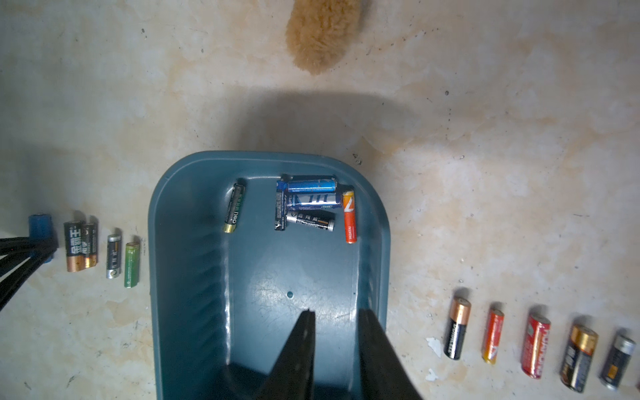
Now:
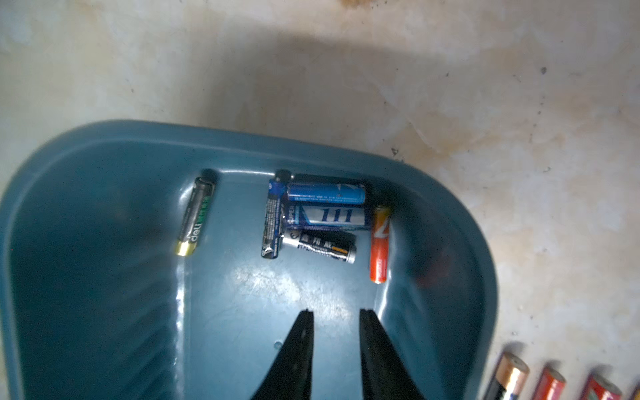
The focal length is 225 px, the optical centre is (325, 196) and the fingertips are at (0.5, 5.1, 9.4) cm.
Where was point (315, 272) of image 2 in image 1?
[309, 238]
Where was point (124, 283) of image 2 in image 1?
[196, 246]
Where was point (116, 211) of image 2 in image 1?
[191, 203]
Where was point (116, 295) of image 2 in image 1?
[192, 252]
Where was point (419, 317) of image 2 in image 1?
[376, 262]
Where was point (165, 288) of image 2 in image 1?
[217, 255]
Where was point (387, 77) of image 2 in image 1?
[345, 110]
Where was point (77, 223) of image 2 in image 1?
[177, 208]
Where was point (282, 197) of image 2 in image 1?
[284, 190]
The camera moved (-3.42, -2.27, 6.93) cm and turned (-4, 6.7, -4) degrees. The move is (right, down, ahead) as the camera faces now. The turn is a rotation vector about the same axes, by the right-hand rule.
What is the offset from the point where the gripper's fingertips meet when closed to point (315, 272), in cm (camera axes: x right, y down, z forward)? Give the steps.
In image 1: (309, 238)
Lens distortion: small
Without the rotation = (309, 238) rotated by (4, -6.7, 4) degrees = (280, 220)
Shift in y = 220 - 272 = -52 px
Pixels from centre = 220 - 196 = 24 px
Depth = (focal length × move down - pixels from centre × move ahead) / shift = (225 × (-2.27) - 24 × 6.93) / (-52) = (-510.75 - 166.32) / (-52) = -677.07 / (-52) = 13.0 cm
Right of the camera ≈ -0.6 cm
Down from the camera ≈ 4.1 cm
Offset = (right, down, depth) - fingertips = (-0.6, 4.1, 13.0) - (0.5, 5.1, 9.4) = (-1.1, -1.0, 3.6) cm
Would closing now pinch that exact spot? no
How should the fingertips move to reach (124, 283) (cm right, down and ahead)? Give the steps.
In image 1: (196, 246)
Lens distortion: small
Without the rotation = (196, 246) rotated by (4, -6.7, 4) degrees = (157, 222)
Shift in y = 222 - 283 = -61 px
Pixels from centre = 222 - 196 = 26 px
Depth = (focal length × move down - pixels from centre × move ahead) / shift = (225 × (-2.27) - 26 × 6.93) / (-61) = (-510.75 - 180.18) / (-61) = -690.93 / (-61) = 11.3 cm
Right of the camera ≈ -10.2 cm
Down from the camera ≈ 4.1 cm
Offset = (right, down, depth) - fingertips = (-10.2, 4.1, 11.3) - (0.5, 5.1, 9.4) = (-10.7, -1.0, 1.9) cm
Would closing now pinch that exact spot? no
